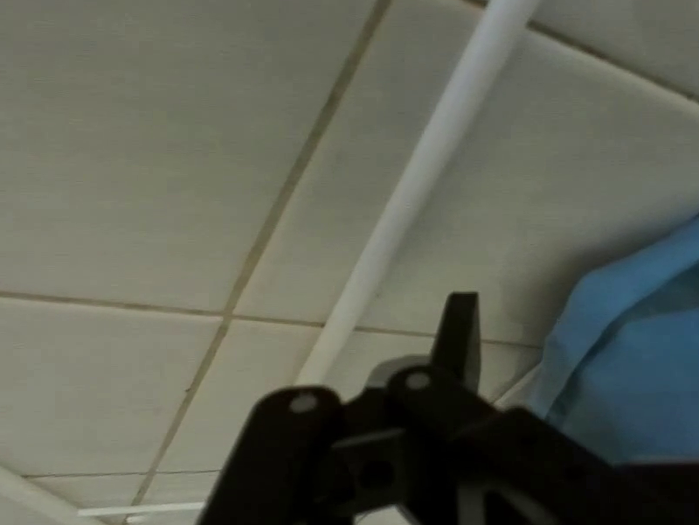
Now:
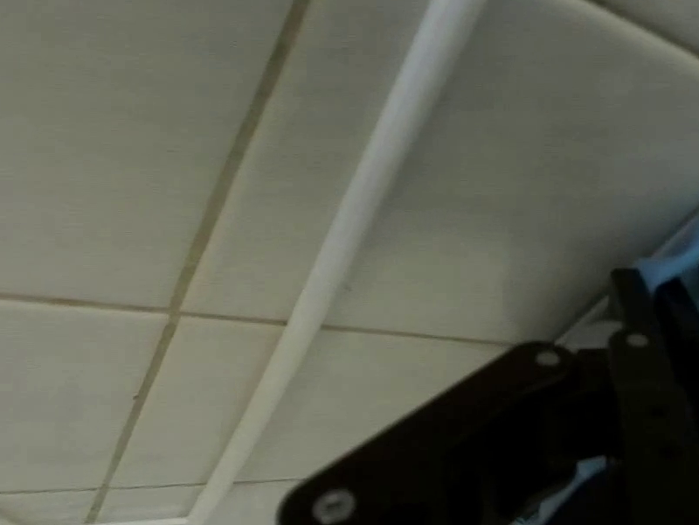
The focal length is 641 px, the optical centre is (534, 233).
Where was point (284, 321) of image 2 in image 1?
[322, 324]
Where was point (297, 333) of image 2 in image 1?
[333, 335]
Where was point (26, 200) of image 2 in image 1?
[113, 224]
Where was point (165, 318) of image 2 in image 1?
[219, 320]
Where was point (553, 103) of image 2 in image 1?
[561, 137]
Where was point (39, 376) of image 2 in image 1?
[106, 372]
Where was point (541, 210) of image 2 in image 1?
[550, 226]
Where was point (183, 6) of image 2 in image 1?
[257, 69]
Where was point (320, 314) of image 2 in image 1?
[354, 318]
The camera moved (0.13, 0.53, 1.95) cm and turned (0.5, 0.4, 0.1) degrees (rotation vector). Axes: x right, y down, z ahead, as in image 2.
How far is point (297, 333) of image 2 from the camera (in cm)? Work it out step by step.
In image 1: (333, 335)
Lens distortion: small
Corrected for the turn = (333, 335) rotated by (-0.5, -0.4, -0.1) degrees = (328, 341)
Disparity in x = 328 − 297 = 31 px
Pixels from centre = 328 − 534 = -206 px
Depth = (focal length × move right − pixels from centre × move ahead) ÷ disparity = (641 × 0.13 − (-206) × 1.95) ÷ 31 = (83.33 − (-401.7)) ÷ 31 = 485.03 ÷ 31 = 15.6 cm
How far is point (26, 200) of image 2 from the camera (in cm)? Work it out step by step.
In image 1: (113, 224)
Lens distortion: small
Corrected for the turn = (113, 224) rotated by (-0.5, -0.4, -0.1) degrees = (107, 230)
Disparity in x = 107 − 26 = 81 px
Pixels from centre = 107 − 534 = -427 px
Depth = (focal length × move right − pixels from centre × move ahead) ÷ disparity = (641 × 0.13 − (-427) × 1.95) ÷ 81 = (83.33 − (-832.65)) ÷ 81 = 915.98 ÷ 81 = 11.3 cm
